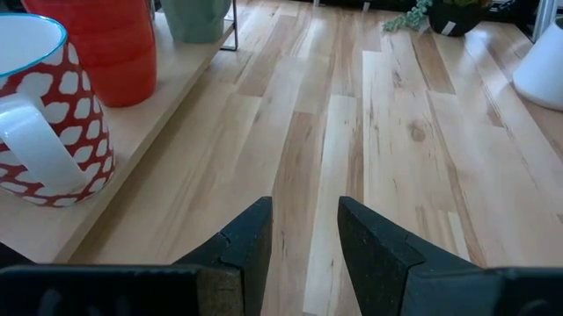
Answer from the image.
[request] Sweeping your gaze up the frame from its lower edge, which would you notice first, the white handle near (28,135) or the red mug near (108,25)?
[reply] The white handle.
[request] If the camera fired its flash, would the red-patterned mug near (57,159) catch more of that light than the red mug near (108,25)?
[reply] Yes.
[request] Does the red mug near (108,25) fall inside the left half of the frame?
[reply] Yes.
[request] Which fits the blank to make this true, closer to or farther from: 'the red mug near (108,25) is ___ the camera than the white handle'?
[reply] Farther from.
